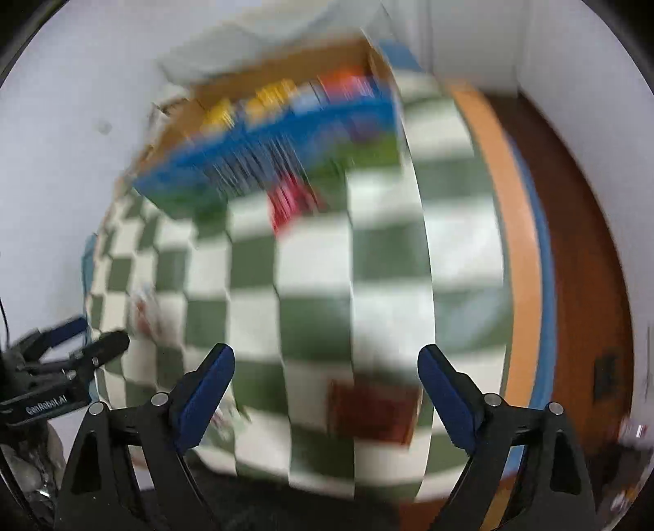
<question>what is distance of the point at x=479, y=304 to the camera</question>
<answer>0.213 m.</answer>
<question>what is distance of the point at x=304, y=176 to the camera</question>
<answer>0.277 m.</answer>
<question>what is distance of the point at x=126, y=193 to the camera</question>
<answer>0.462 m.</answer>
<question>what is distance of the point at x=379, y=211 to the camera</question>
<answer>0.264 m.</answer>
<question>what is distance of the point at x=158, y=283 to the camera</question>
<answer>0.354 m.</answer>
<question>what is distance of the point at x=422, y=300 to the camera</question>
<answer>0.233 m.</answer>
